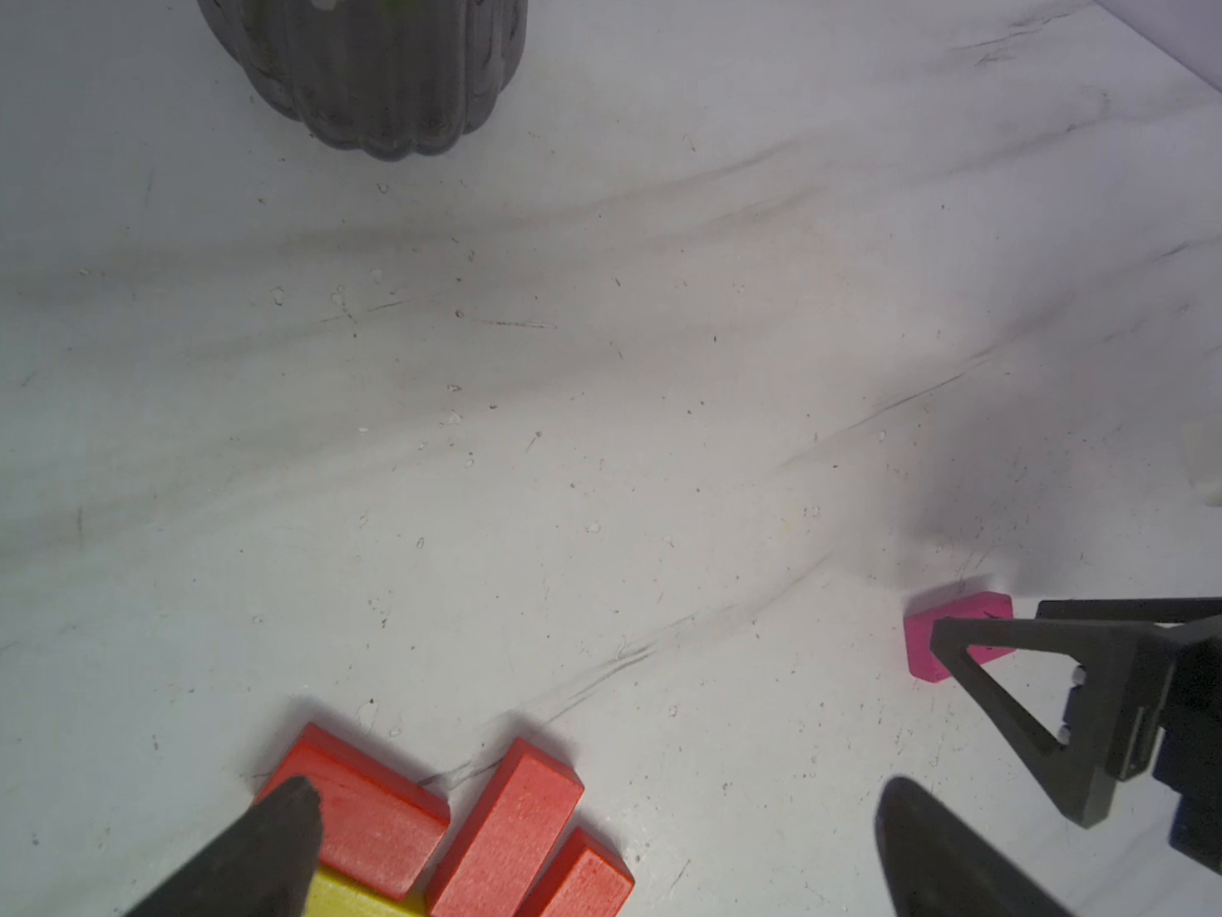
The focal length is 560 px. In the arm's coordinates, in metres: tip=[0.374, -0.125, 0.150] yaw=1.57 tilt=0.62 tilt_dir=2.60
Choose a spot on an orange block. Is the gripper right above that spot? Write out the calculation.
Orange block: pixel (509, 833)
Going straight down, the gripper lands at: (490, 648)
Offset right in the picture ≈ 0.006 m
Offset up in the picture ≈ -0.061 m
Picture right, in the arm's axes = (cos(yaw), sin(yaw)) = (cos(1.57), sin(1.57)) = (0.001, 1.000)
Picture up, in the arm's axes = (-sin(yaw), cos(yaw)) = (-1.000, 0.001)
Move = offset right · picture right + offset up · picture up = 0.006 · (0.001, 1.000) + (-0.061) · (-1.000, 0.001) = (0.061, 0.006) m
Goal = tip + move = (0.374, -0.125) + (0.061, 0.006) = (0.435, -0.119) m
Length of the move = √(0.061² + 0.006²) = 0.061 m
Lined up (within 0.02 m)? 0.061 ≥ 0.02, so no
